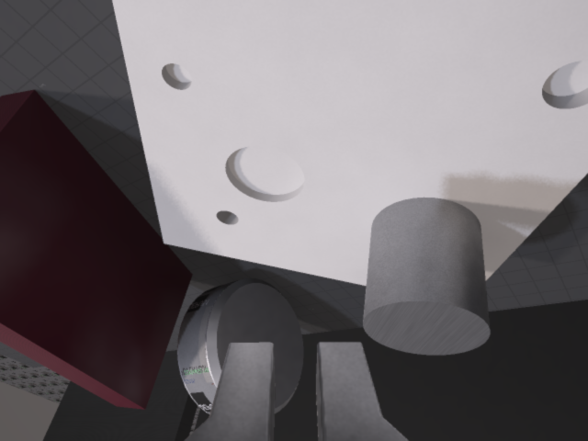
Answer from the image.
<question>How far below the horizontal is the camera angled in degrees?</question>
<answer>36</answer>
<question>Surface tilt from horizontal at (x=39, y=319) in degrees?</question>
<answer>90</answer>
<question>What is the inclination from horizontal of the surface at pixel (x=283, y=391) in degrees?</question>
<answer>90</answer>
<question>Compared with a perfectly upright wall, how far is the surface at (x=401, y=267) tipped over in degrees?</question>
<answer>0</answer>
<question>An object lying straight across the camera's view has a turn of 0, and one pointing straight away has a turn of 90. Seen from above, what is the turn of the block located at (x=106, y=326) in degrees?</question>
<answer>73</answer>
